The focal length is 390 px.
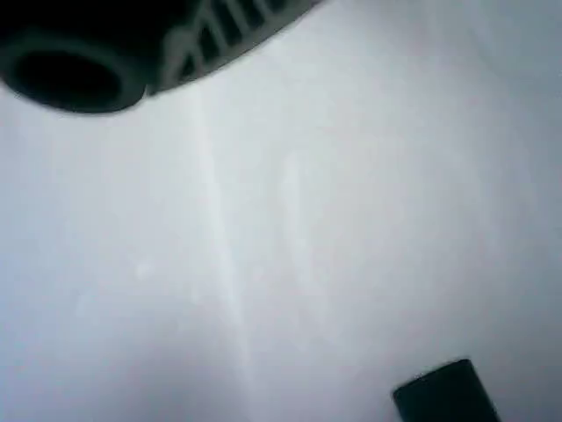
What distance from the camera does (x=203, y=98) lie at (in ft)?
0.633

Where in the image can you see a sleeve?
(69, 76)
